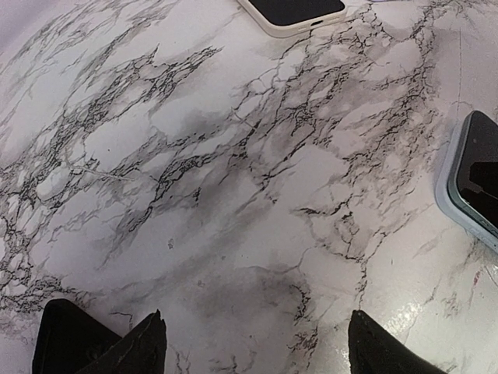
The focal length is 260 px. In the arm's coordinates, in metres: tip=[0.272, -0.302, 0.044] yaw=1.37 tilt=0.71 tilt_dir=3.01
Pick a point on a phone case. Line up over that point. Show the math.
Phone case: pixel (278, 31)
Going straight down, the gripper lands at: (261, 313)
Error right in the image ≈ 0.018 m
Error up in the image ≈ 0.186 m
Image right, in the arm's axes = (cos(yaw), sin(yaw)) = (cos(1.37), sin(1.37)) = (0.199, 0.980)
Image up, in the arm's axes = (-sin(yaw), cos(yaw)) = (-0.980, 0.199)
Move = error right · image right + error up · image up = 0.018 · (0.199, 0.980) + 0.186 · (-0.980, 0.199) = (-0.179, 0.055) m
New position = tip + move = (0.272, -0.302) + (-0.179, 0.055) = (0.093, -0.247) m
Length of the move = √((-0.179)² + 0.055²) = 0.187 m
Lined up before moving (within 0.02 m)? 0.187 ≥ 0.02, so no
